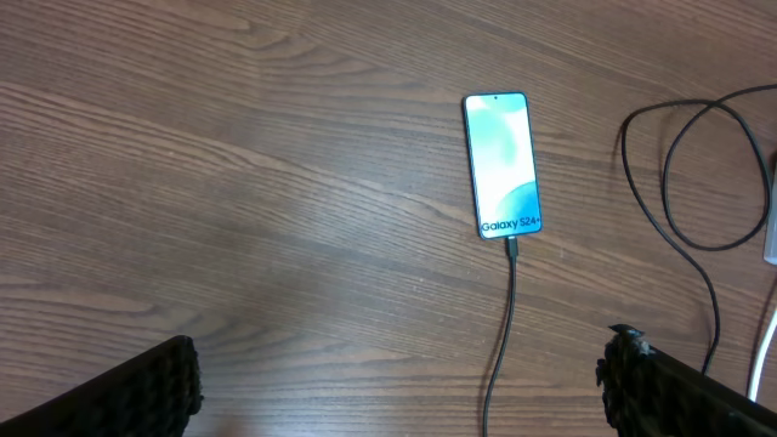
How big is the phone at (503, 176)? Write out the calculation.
Actual size: about 15.5 cm
Opposite edges: (494, 94), (511, 235)
Size in pixels = sqrt((511 - 494)^2 + (235 - 94)^2) = 142 px
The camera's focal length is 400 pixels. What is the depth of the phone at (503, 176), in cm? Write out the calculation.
Distance from the camera = focal length * actual size / size in pixels = 400 * 15.5 / 142 = 43.7 cm
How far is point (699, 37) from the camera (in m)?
0.504
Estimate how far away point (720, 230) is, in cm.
50.4
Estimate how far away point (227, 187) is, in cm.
37.6
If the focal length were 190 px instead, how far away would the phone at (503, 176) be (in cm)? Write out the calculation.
Distance from the camera = focal length * actual size / size in pixels = 190 * 15.5 / 142 = 20.7 cm
